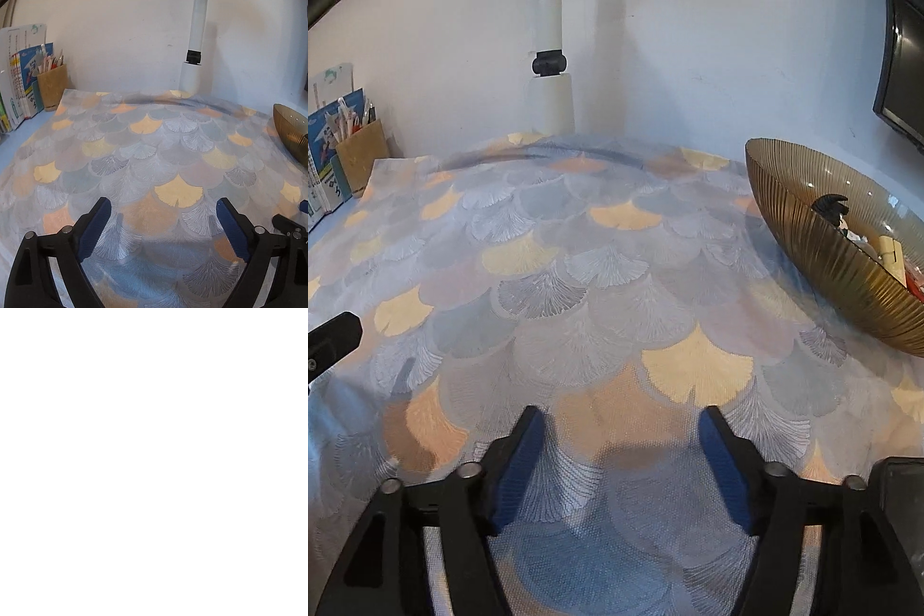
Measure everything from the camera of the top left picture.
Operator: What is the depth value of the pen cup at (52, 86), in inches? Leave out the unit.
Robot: 12
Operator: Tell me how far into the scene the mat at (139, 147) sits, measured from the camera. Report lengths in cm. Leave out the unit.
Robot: 22
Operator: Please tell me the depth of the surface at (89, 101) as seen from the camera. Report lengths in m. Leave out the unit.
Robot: 0.33
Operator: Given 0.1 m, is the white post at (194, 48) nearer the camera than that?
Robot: no
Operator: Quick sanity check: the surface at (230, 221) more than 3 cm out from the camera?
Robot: yes
